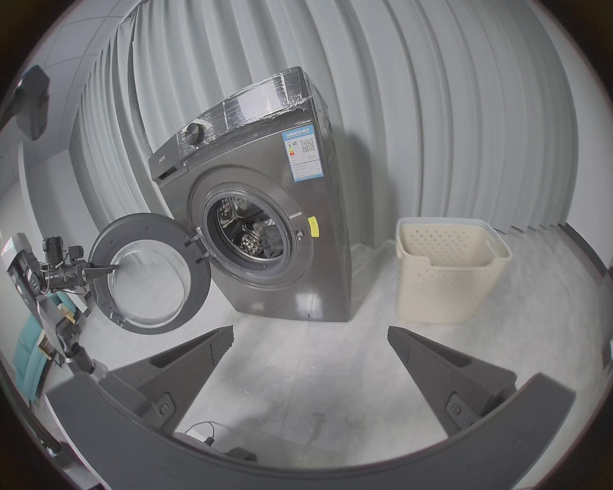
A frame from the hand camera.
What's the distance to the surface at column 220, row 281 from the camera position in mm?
686
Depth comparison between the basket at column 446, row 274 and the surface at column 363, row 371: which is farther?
surface at column 363, row 371
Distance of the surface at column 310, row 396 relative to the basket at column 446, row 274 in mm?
596
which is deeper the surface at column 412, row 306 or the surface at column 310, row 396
surface at column 412, row 306
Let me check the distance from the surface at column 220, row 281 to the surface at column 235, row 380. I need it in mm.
433
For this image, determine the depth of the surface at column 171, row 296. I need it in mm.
488
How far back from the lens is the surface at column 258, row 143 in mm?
321
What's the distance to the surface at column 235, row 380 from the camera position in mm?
525
